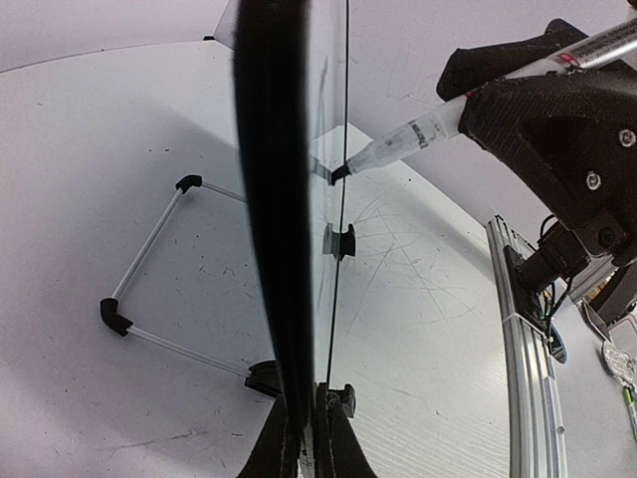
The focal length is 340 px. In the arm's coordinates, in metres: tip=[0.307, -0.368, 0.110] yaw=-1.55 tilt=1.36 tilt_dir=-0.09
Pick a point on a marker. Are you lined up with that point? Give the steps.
Marker: at (418, 134)
Where the gripper would land if lowered vertically: (220, 461)
Offset right in the picture ≈ -0.004 m
Offset up in the picture ≈ 0.046 m
Picture right, in the arm's axes = (cos(yaw), sin(yaw)) = (cos(-1.55), sin(-1.55)) = (0.021, -1.000)
Picture up, in the arm's axes = (-sin(yaw), cos(yaw)) = (1.000, 0.021)
Move = offset right × picture right + offset up × picture up = -0.004 × (0.021, -1.000) + 0.046 × (1.000, 0.021) = (0.046, 0.005) m
Goal = tip + move = (0.307, -0.368) + (0.046, 0.005) = (0.353, -0.363) m
Length of the move = √(0.046² + 0.005²) = 0.046 m
Lined up (within 0.02 m)? 0.046 ≥ 0.02, so no
